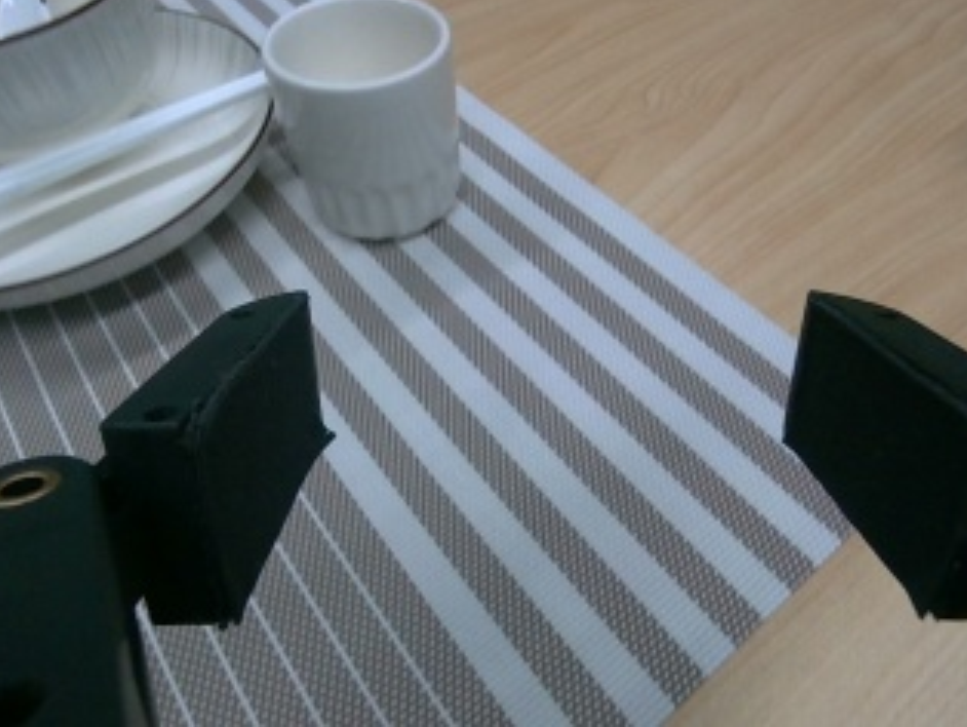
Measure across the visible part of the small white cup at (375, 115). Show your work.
Actual span ≈ 6.2 cm
Endpoints: (278, 124), (456, 109)
Span in pixels = √((456 - 278)² + (124 - 109)²) = 179 px
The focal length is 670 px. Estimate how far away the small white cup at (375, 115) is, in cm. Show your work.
Depth = focal length × actual span / span in pixels = 670 × 6.2 / 179 = 23.2 cm
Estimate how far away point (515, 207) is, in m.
0.27
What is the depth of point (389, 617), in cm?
18.0
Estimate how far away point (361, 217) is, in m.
0.25
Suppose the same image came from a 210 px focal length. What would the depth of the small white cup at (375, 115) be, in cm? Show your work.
Depth = focal length × actual span / span in pixels = 210 × 6.2 / 179 = 7.3 cm
